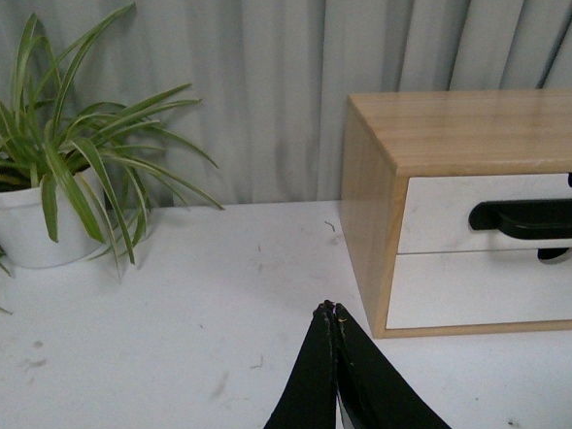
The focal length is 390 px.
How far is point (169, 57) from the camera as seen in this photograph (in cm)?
56.2

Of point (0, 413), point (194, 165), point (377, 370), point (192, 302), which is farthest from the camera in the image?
point (194, 165)

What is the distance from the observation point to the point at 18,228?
0.494m

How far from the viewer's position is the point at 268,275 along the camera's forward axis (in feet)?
1.735

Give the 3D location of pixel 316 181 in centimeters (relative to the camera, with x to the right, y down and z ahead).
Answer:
(5.3, -5.7, 68.3)

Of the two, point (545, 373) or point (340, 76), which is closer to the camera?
point (545, 373)

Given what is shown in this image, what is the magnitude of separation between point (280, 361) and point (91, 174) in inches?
13.81

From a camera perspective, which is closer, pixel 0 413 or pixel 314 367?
pixel 314 367

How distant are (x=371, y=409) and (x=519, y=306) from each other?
1.374 feet

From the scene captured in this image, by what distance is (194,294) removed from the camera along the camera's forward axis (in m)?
0.498

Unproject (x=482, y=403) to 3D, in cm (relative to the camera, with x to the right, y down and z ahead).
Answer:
(18.4, 17.7, 35.7)

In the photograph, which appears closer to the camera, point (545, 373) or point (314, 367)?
point (314, 367)

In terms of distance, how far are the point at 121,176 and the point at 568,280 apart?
2.014 feet

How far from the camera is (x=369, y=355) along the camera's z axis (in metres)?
0.077

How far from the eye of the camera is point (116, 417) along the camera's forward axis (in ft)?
1.156

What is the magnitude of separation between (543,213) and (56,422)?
1.556 ft

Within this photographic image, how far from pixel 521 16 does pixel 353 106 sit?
27.7cm

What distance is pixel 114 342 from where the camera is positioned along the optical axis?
431mm

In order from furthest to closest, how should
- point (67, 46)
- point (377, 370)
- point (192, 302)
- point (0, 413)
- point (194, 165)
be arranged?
point (194, 165) → point (67, 46) → point (192, 302) → point (0, 413) → point (377, 370)

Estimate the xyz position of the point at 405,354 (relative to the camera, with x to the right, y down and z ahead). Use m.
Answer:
(0.127, 0.149, 0.407)

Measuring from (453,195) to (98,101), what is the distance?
524 millimetres

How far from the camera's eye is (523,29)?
54.3 cm

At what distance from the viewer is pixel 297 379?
0.071m
